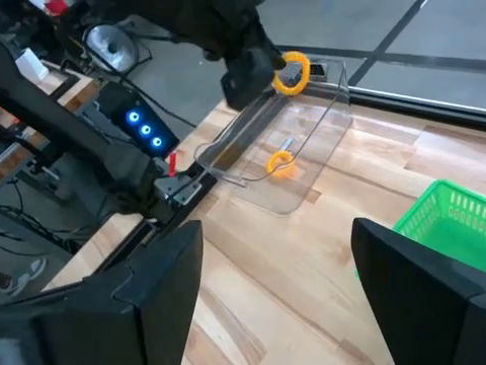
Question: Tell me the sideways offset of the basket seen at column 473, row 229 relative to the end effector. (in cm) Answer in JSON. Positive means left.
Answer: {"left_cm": -24.5}

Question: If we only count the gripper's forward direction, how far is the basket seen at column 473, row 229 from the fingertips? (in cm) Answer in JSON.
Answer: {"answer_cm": 24.1}

